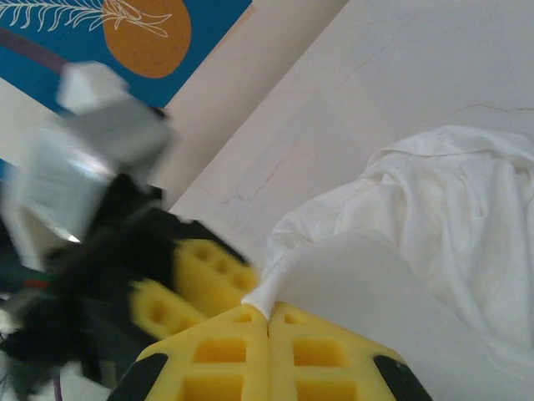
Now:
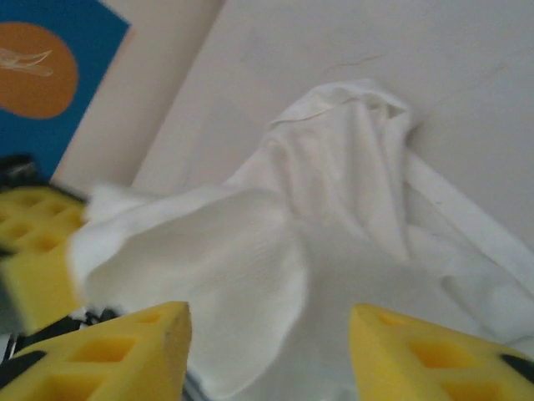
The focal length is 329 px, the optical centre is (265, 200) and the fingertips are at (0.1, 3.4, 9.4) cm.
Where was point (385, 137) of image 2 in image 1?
[531, 213]
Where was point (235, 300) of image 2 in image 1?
out of view
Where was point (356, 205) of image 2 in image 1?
[475, 279]
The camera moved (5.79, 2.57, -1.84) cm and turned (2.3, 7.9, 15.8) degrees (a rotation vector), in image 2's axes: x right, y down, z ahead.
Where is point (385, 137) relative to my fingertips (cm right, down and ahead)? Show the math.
In image 1: (531, 213)
Lens distortion: small
With the camera's turn undone = (531, 213) rotated by (-2.3, -7.9, -15.8) degrees = (459, 164)
Parallax in x = 459 - 385 = 74 px
Pixels from centre = 459 - 265 = 194 px
Depth = (focal length * move right - pixels from centre * move ahead) / parallax = (329 * 5.79 - 194 * (-1.84)) / 74 = (1904.91 - (-356.96)) / 74 = 2261.87 / 74 = 30.6 cm
Right of the camera = (x - centre x) * depth / focal length = (385 - 265) * 30.6 / 329 = 11.2 cm
Down from the camera = (y - centre y) * depth / focal length = (137 - 200) * 30.6 / 329 = -5.9 cm
Offset = (right, down, depth) - fingertips = (11.2, -5.9, 30.6) - (0.1, 3.4, 9.4) = (11.1, -9.3, 21.2) cm
Between the fingers? no
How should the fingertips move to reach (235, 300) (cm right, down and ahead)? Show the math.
In image 1: out of view, so can't triangulate
Estimated depth ≈ 12.9 cm
Right of the camera = (x - centre x) * depth / focal length = (235 - 265) * 12.9 / 329 = -1.2 cm
Down from the camera = (y - centre y) * depth / focal length = (300 - 200) * 12.9 / 329 = 3.9 cm
Offset = (right, down, depth) - fingertips = (-1.2, 3.9, 12.9) - (0.1, 3.4, 9.4) = (-1.3, 0.5, 3.5) cm
Between the fingers? no
